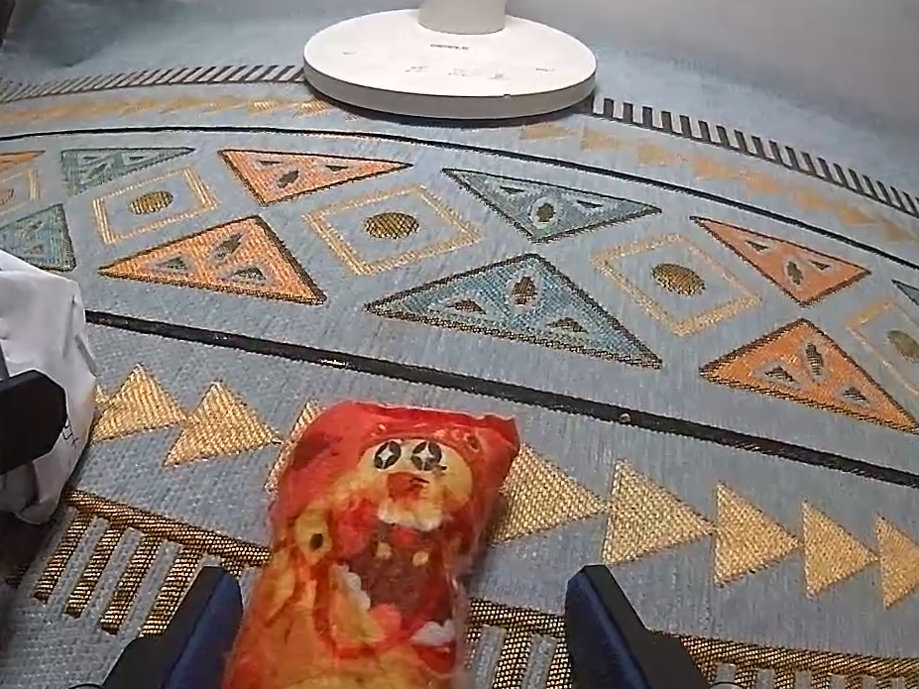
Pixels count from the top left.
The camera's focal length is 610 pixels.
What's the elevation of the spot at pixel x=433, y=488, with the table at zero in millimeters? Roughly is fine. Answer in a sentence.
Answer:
It's 25 millimeters up.
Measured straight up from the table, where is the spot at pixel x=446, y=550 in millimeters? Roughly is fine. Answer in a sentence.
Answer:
It's 23 millimeters up.
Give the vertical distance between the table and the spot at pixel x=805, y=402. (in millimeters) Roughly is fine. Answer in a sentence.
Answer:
It's 0 millimeters up.
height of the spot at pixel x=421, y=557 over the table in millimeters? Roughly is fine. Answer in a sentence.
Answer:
Its height is 25 millimeters.
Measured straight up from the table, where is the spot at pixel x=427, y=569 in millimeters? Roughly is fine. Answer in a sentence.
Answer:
It's 24 millimeters up.
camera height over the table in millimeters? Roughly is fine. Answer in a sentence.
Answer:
It's 120 millimeters up.
